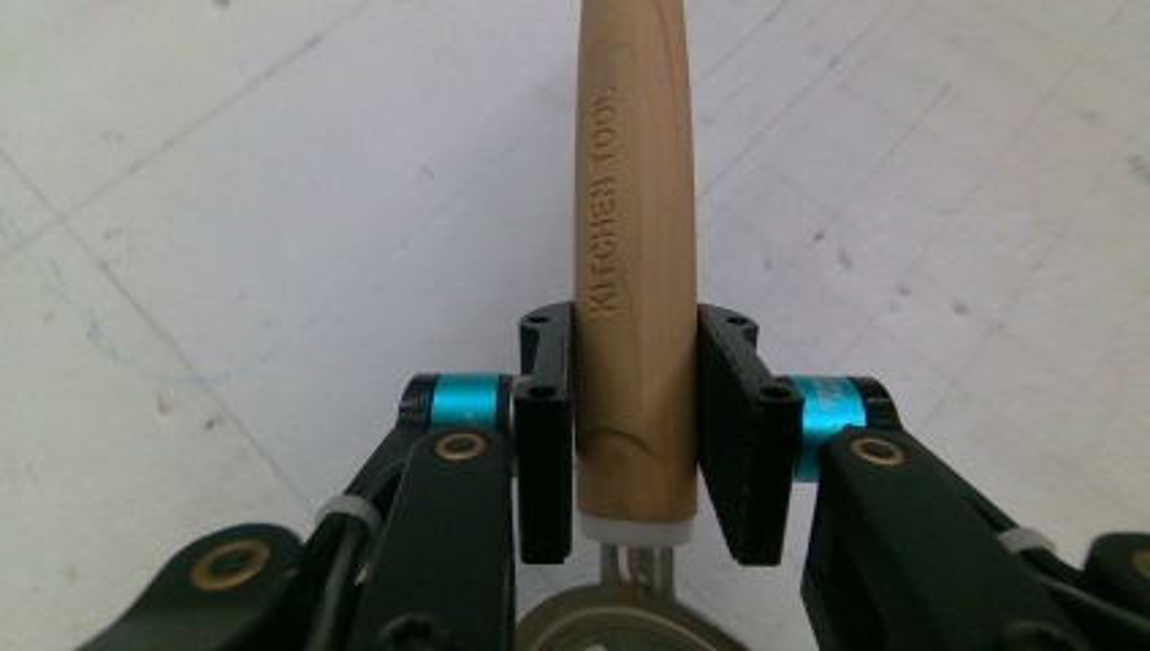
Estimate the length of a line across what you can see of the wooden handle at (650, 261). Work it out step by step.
Actual span ≈ 2.0 cm
Endpoints: (576, 261), (692, 261)
Span in pixels = 692 - 576 = 116 px
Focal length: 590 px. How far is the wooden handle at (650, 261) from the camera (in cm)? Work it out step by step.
Depth = focal length · actual span / span in pixels = 590 · 2.0 / 116 = 10.2 cm
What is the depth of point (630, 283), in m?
0.096
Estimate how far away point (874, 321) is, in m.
0.148
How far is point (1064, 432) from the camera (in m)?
0.137
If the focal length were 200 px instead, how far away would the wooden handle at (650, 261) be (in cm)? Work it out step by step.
Depth = focal length · actual span / span in pixels = 200 · 2.0 / 116 = 3.4 cm
